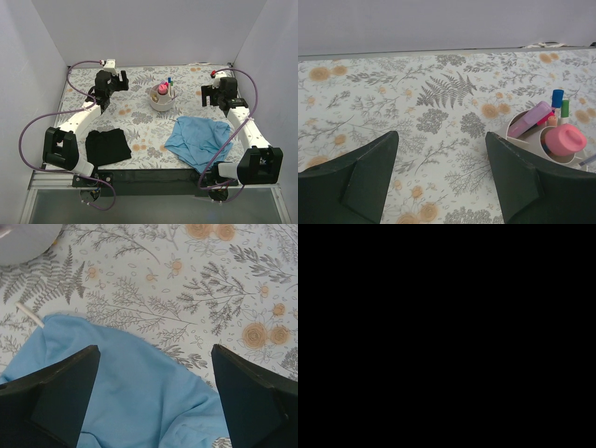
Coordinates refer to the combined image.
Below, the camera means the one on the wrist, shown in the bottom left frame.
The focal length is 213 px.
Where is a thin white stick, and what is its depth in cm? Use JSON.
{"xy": [30, 315], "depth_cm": 26.9}
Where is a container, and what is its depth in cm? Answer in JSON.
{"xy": [22, 233], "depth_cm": 19.7}
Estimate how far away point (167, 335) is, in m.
0.301
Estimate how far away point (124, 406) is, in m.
0.284
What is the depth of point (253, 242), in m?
0.310
